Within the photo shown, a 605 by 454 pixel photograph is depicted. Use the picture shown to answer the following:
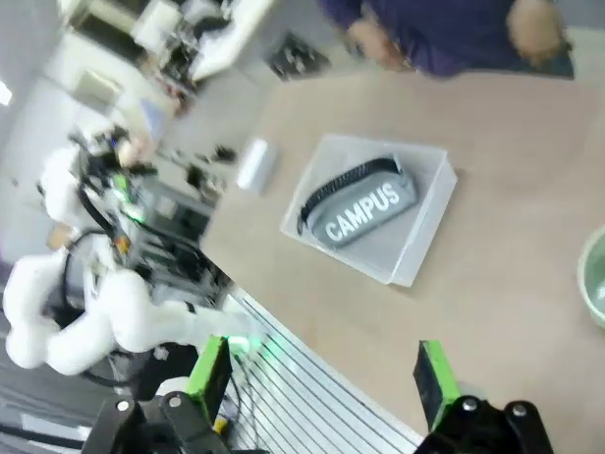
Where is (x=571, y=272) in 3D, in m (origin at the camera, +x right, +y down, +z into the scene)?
(0.326, 0.052, 0.346)

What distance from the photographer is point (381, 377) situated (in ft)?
1.773

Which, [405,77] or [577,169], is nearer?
[577,169]

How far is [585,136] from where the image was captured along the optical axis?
36.2 cm

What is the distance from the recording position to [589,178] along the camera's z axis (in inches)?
13.75

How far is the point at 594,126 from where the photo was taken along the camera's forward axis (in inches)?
13.86

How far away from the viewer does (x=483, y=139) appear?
1.652 ft

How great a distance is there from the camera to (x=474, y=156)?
51.1 centimetres

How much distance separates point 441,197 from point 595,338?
29.8 cm

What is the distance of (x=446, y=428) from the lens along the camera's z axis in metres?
0.087

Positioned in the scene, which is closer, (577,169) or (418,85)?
(577,169)

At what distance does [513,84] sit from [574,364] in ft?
1.379

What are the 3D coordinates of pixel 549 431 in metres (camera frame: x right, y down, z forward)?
(0.299, 0.241, 0.304)

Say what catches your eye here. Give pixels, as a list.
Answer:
- basket (419, 241)

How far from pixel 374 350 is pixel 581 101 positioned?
1.689ft

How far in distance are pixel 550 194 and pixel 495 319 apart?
18.3 cm

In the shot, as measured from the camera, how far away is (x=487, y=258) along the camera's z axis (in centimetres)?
45.1
